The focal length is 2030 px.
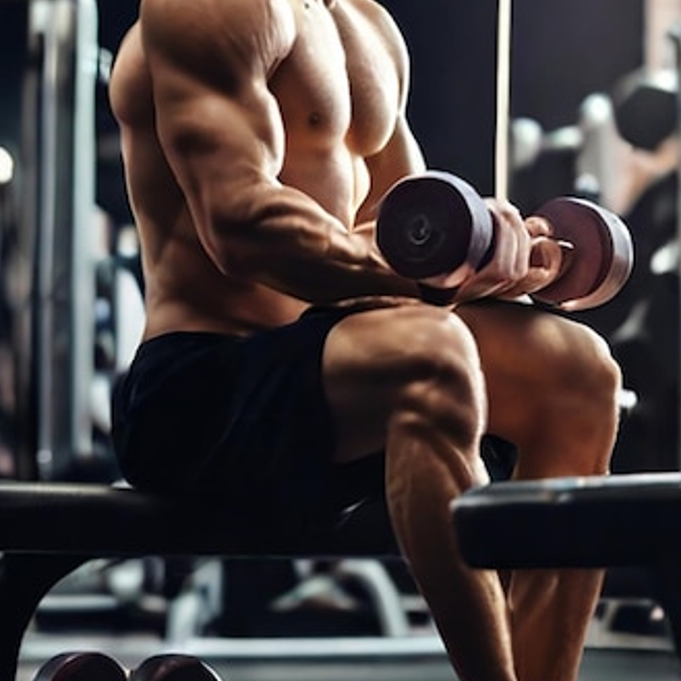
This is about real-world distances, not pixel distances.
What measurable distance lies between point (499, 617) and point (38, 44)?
397 centimetres

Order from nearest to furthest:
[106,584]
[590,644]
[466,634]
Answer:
[466,634] → [590,644] → [106,584]

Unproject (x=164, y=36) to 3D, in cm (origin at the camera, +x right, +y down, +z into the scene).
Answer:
(-18, -31, 208)

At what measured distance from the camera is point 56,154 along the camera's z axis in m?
5.37

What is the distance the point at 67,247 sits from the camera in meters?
5.34

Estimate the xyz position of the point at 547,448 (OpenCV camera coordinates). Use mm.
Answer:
(217, 113, 2124)

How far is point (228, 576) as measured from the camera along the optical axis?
199 inches

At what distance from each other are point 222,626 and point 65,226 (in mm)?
1129

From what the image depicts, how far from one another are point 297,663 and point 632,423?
1.43m

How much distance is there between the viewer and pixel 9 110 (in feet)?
40.4

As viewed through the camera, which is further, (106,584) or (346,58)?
(106,584)

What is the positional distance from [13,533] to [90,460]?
3.26 meters

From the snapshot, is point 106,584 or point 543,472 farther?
point 106,584

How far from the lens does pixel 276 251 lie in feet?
6.57

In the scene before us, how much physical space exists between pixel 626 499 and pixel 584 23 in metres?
7.34

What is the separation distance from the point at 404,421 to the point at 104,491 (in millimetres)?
383

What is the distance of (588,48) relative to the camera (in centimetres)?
851

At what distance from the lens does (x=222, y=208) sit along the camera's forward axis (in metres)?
2.03

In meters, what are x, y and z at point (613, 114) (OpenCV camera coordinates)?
(0.83, -0.68, 6.09)

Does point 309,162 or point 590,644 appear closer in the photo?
point 309,162

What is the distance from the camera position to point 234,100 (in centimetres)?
206

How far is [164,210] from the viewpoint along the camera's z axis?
2200 mm

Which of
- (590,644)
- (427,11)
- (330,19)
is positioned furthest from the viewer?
(590,644)
